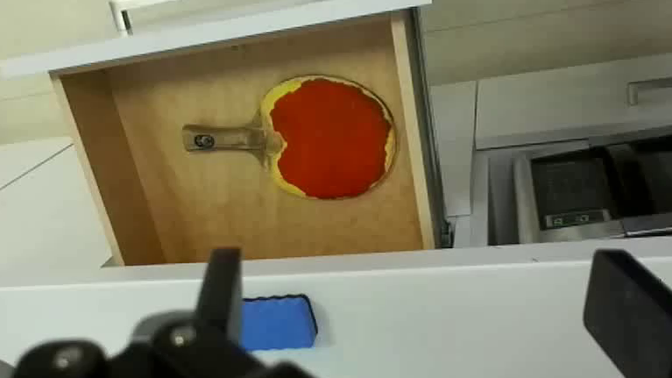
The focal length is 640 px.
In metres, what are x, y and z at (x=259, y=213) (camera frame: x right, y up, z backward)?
(-0.097, -0.031, -0.810)

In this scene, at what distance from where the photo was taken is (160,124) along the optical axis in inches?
30.64

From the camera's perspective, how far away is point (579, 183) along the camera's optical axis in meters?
0.830

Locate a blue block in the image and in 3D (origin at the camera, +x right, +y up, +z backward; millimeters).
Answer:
(279,322), at (-58, -134, -642)

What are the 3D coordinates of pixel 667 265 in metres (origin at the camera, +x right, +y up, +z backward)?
(0.270, -0.063, -0.546)

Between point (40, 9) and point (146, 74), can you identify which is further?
point (40, 9)

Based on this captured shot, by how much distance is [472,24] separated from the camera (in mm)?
1366

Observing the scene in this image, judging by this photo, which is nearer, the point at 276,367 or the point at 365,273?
the point at 276,367

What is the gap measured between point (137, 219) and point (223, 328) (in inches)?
28.01

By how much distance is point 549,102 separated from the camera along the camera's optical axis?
1.135 metres

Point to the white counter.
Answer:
[453, 322]

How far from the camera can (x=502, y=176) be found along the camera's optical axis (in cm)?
91.0

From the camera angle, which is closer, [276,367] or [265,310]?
[276,367]

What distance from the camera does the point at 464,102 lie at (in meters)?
1.246

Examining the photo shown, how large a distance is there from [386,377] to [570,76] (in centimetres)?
81.4

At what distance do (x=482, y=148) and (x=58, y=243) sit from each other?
25.52 inches

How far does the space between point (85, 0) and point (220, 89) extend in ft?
2.754

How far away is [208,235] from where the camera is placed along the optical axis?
83.8 cm

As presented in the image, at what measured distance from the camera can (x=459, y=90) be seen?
4.358ft
